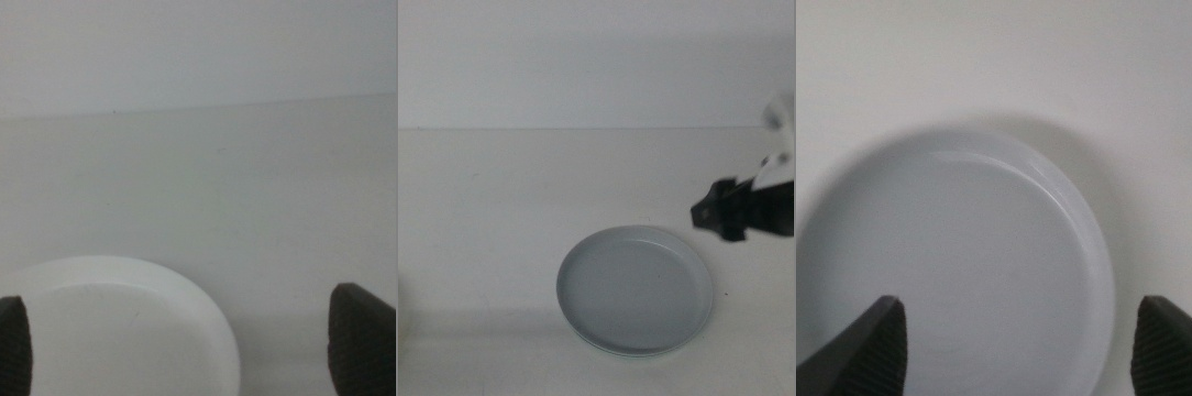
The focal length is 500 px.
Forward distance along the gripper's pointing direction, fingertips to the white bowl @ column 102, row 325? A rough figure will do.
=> Around 16 cm to go.
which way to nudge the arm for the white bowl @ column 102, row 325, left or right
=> My answer: left.
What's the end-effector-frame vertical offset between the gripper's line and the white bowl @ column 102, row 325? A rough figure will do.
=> 12 cm down.
